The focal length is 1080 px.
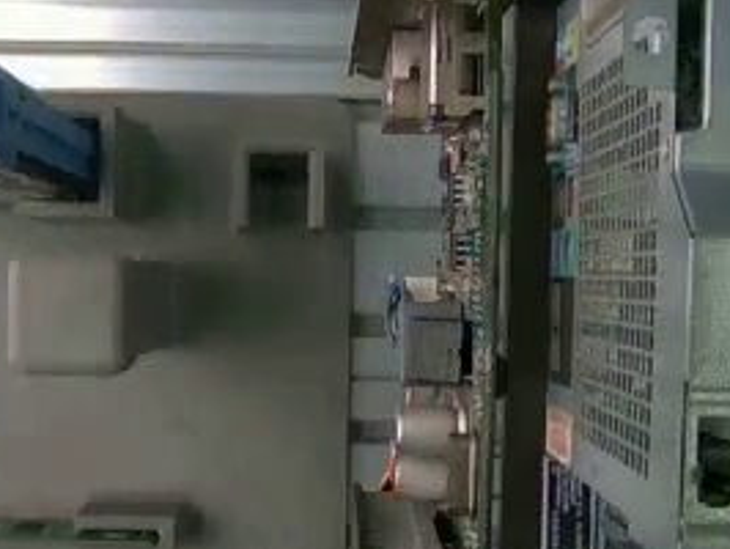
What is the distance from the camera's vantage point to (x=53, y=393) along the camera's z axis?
0.39m

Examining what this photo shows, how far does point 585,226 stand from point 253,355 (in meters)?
0.13

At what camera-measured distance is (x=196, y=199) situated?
395 millimetres

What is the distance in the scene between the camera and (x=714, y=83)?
0.25 meters

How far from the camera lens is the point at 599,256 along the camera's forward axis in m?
0.32

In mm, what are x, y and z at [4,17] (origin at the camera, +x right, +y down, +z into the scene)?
(-134, -95, 401)

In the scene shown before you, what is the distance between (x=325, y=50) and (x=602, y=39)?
0.12m

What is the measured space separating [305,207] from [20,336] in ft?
0.47

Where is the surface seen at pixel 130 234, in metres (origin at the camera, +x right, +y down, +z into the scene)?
(-0.085, -0.014, 0.393)

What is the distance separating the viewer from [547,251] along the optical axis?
0.39m

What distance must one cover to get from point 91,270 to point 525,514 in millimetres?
200

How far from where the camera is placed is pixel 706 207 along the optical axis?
24.1 centimetres

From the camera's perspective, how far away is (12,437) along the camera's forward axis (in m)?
0.39

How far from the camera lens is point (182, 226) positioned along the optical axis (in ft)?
1.29

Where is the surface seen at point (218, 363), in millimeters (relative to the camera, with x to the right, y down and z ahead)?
(-54, 33, 394)

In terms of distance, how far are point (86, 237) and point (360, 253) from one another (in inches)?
3.94

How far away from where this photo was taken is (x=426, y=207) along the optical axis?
0.40 metres

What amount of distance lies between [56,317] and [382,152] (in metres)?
0.18
